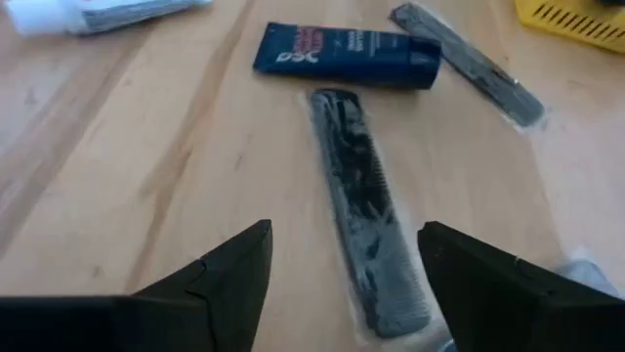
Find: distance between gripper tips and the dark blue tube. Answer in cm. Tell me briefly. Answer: roughly 10.8 centimeters
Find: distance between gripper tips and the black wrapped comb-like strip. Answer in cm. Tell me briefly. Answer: roughly 3.4 centimeters
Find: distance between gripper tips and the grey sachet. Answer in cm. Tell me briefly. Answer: roughly 17.9 centimeters
